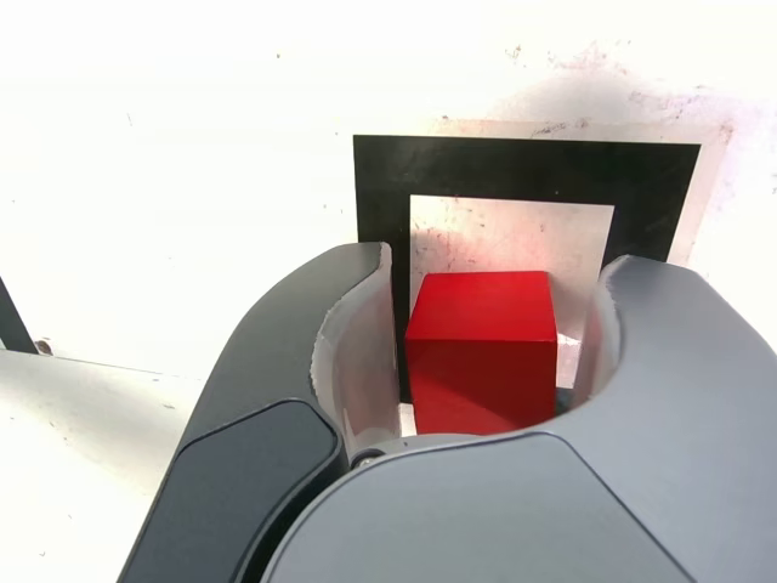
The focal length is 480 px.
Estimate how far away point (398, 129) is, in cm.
14.2
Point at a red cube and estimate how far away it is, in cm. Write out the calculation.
Pixel: (481, 350)
Edges: (407, 354), (556, 351)
Apparent span = sqrt((556 - 407)^2 + (354 - 351)^2) = 149 px
True span: about 3.9 cm
Depth = focal length * true span / apparent span = 480 * 3.9 / 149 = 12.6 cm
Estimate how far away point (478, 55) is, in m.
0.128
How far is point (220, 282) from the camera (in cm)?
18.6
